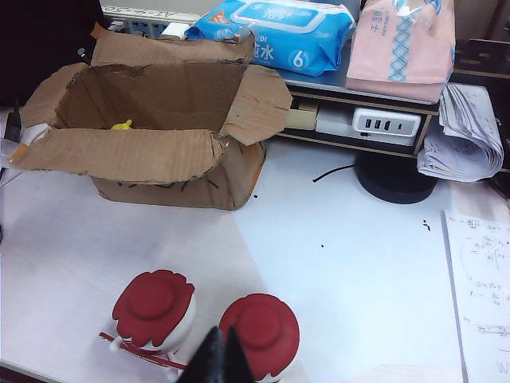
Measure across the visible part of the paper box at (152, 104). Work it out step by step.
True size ≈ 20.1 cm
Opposite edges: (146, 203), (157, 40)
Apparent size = √((157 - 146)² + (203 - 40)²) = 163 px
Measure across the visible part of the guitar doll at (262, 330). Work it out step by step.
True size ≈ 6.3 cm
Opposite edges: (239, 298), (288, 365)
Apparent size = √((288 - 239)² + (365 - 298)²) = 83 px
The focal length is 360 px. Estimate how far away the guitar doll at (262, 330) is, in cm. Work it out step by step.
Depth = focal length · true size / apparent size = 360 · 6.3 / 83 = 27.3 cm
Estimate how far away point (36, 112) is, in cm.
39.0
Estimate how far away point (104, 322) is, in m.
0.354
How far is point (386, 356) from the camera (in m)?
0.328
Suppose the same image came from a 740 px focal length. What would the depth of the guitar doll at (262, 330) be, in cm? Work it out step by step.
Depth = focal length · true size / apparent size = 740 · 6.3 / 83 = 56.2 cm
